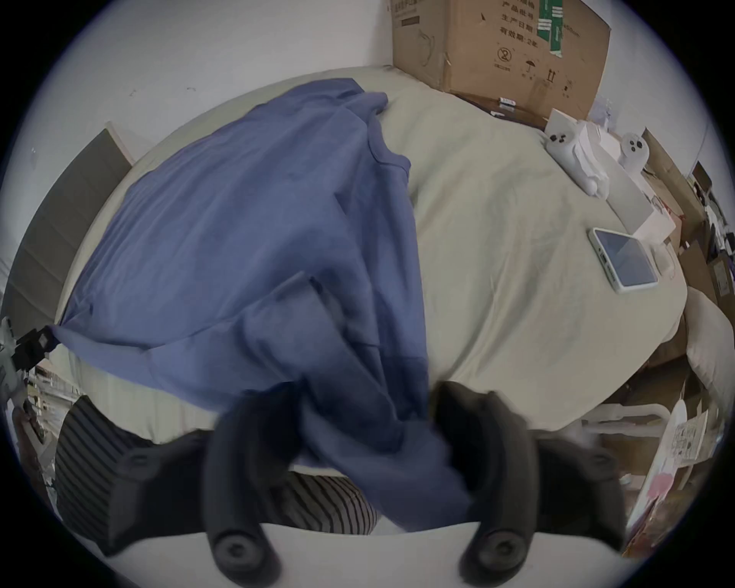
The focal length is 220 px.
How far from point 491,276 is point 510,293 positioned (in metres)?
0.02

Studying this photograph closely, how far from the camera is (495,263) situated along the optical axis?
0.13 metres

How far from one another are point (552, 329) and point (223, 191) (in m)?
0.31

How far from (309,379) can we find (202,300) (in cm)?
10.7

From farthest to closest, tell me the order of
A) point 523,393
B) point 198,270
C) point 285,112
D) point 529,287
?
point 285,112 → point 198,270 → point 529,287 → point 523,393

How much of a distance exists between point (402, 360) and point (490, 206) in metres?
0.14

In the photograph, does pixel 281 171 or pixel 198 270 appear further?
pixel 281 171

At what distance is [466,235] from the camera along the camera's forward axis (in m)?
0.14

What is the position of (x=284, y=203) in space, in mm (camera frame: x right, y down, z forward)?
(-70, -77, 166)

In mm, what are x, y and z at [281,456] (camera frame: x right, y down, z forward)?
(-36, 69, 71)

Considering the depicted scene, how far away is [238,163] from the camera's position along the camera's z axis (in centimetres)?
21.1

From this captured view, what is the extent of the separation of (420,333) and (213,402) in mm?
140

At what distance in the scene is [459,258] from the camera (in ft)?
0.44

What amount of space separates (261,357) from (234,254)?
8.8 cm

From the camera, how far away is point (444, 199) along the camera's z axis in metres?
0.16

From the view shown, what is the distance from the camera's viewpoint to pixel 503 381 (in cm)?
10.2

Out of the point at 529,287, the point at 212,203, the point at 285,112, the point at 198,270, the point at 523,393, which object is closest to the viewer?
the point at 523,393

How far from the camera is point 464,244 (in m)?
0.14

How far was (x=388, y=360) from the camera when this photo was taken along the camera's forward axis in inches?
4.49

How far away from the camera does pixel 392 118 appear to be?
236 millimetres

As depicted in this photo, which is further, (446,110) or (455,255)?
(446,110)

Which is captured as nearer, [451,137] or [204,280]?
[204,280]

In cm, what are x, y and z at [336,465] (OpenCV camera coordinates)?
(-1.4, 7.9, 7.9)
